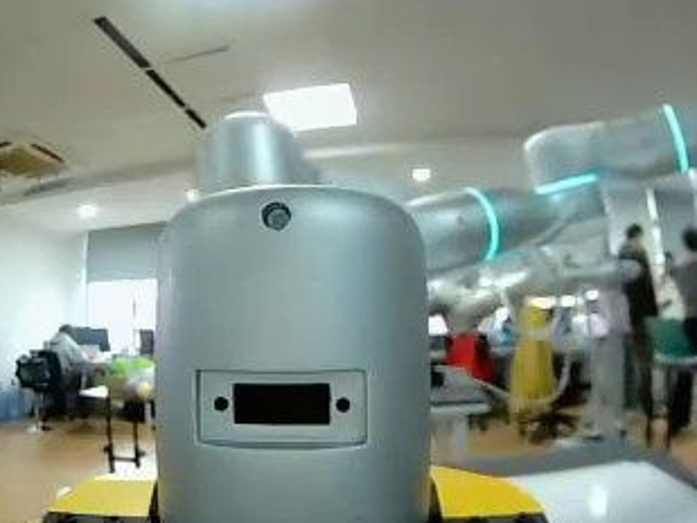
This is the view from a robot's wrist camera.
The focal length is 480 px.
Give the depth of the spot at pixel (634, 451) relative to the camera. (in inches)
26.1
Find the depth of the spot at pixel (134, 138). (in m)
3.528
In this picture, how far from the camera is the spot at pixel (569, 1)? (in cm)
217.8
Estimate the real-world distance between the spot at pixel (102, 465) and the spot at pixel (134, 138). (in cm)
261.5
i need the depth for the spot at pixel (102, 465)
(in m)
3.017
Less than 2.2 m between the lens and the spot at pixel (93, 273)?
no
